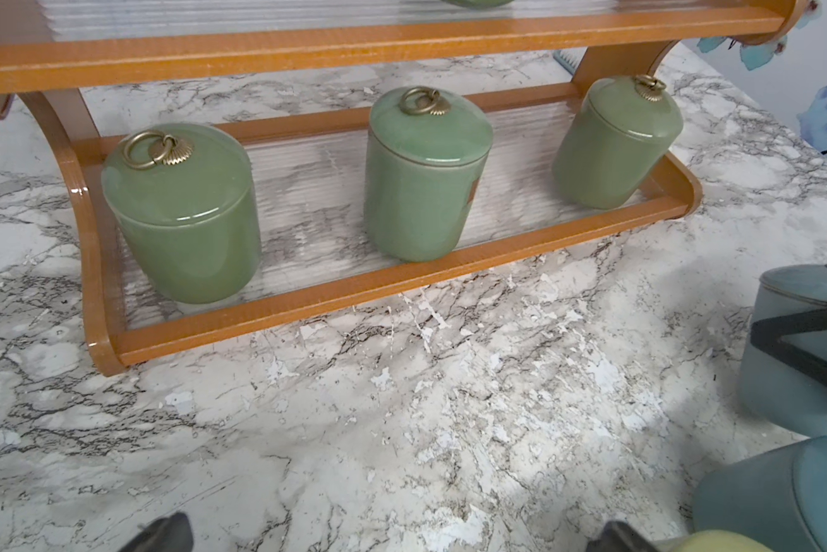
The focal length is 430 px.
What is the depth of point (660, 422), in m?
0.301
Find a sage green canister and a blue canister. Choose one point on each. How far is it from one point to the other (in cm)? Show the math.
Sage green canister: at (626, 128), depth ≈ 31.5 cm
Blue canister: at (819, 499), depth ≈ 20.2 cm
Gap across the image ≈ 20.9 cm
Depth gap = 31.5 − 20.2 = 11.3 cm
Straight-line distance = √(gap across the image² + depth gap²) = √(20.9² + 11.3²) = 23.8 cm
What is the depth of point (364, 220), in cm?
32.2
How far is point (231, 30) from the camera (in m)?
0.198
